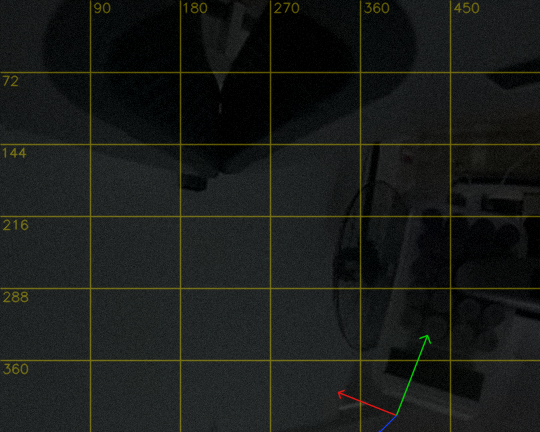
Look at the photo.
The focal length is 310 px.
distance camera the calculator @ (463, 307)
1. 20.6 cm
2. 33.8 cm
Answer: 1.
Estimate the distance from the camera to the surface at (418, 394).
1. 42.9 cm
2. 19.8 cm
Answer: 2.
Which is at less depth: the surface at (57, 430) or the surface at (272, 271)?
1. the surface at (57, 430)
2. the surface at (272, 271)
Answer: 1.
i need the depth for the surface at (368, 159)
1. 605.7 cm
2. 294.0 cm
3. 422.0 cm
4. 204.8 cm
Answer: 4.
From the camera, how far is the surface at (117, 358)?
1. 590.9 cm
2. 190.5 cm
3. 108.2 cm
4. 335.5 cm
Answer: 3.
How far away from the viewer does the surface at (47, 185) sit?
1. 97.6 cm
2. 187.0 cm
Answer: 1.
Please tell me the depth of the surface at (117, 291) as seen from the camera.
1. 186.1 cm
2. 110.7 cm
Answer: 2.
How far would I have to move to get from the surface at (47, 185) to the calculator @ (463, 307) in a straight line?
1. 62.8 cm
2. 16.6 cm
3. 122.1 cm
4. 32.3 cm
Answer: 3.
